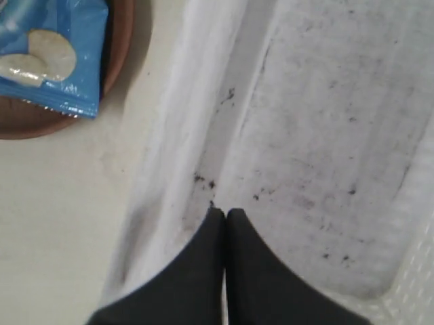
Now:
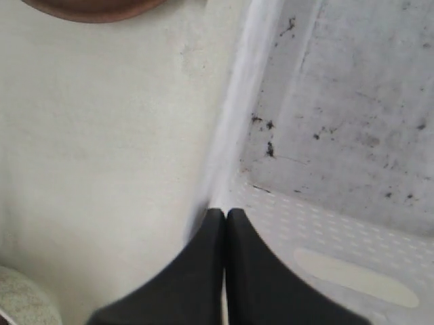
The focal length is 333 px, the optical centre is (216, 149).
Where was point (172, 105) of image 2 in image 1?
[95, 207]
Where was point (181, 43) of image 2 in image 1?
[100, 151]
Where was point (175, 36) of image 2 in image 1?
[95, 144]
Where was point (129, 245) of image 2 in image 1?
out of view
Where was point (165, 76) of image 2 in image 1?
[87, 181]
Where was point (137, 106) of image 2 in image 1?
[60, 209]
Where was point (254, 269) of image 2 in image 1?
on the gripper
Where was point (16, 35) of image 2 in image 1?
out of view
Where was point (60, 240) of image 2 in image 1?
out of view
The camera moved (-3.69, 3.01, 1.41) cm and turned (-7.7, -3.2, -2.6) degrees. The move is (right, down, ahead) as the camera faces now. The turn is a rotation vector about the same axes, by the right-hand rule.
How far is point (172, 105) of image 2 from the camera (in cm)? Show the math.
Match in image 1: (95, 207)
Lens distortion: small
With the camera's turn undone = (95, 207) rotated by (7.7, 3.2, 2.6) degrees = (116, 156)
Shift in x = 116 − 172 = -56 px
Pixels from centre = 116 − 216 = -100 px
Depth = (focal length × move right − pixels from centre × move ahead) ÷ shift = (333 × (-3.69) − (-100) × 1.41) ÷ (-56) = (-1228.77 − (-141)) ÷ (-56) = -1087.77 ÷ (-56) = 19.4 cm
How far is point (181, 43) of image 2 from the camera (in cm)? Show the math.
Match in image 1: (100, 151)
Lens distortion: small
With the camera's turn undone = (100, 151) rotated by (7.7, 3.2, 2.6) degrees = (121, 102)
Shift in x = 121 − 181 = -60 px
Pixels from centre = 121 − 216 = -95 px
Depth = (focal length × move right − pixels from centre × move ahead) ÷ shift = (333 × (-3.69) − (-95) × 1.41) ÷ (-60) = (-1228.77 − (-133.95)) ÷ (-60) = -1094.82 ÷ (-60) = 18.2 cm
